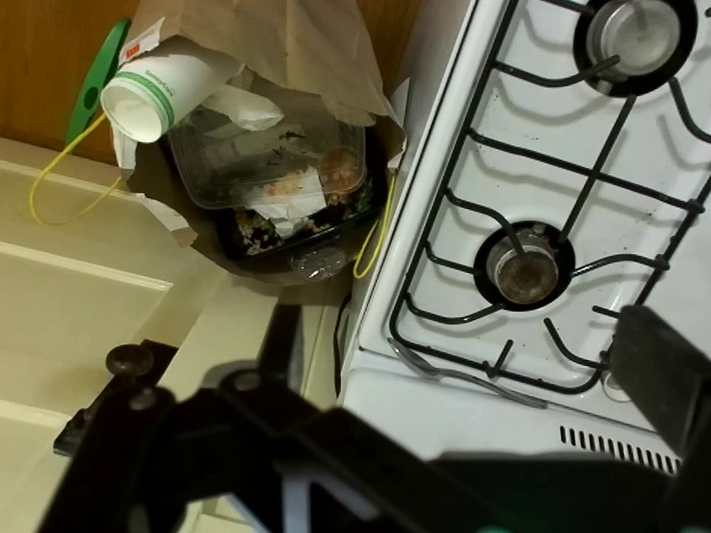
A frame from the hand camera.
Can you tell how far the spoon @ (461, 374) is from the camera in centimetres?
Depth: 62.0 cm.
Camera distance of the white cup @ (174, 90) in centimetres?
It's about 53.1 cm away.
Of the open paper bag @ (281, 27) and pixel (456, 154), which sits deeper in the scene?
I'd go with the open paper bag @ (281, 27).
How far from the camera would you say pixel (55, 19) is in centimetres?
I'd say 129.1 cm.
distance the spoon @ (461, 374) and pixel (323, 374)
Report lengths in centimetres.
Close to 19.1 cm.
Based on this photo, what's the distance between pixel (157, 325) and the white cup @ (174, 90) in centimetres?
Approximately 48.6 cm.
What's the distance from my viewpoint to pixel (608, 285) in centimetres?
Its depth is about 58.9 cm.
